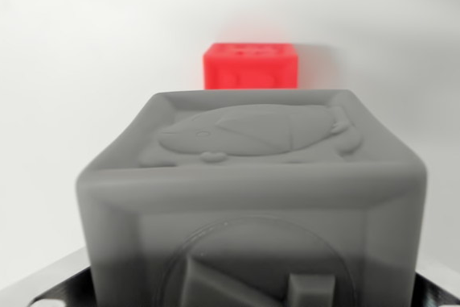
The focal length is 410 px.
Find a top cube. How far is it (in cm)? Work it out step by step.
Pixel: (234, 65)
Edges: (204, 66), (297, 65)
Apparent size = √((297 − 204)² + (66 − 65)²) = 93 px
Real size ≈ 5.2 cm
Distance from the camera = focal length × real size ÷ apparent size = 410 × 5.2 ÷ 93 = 22.9 cm
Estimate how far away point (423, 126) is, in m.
0.29
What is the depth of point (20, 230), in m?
0.32
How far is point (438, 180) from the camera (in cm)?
30.5
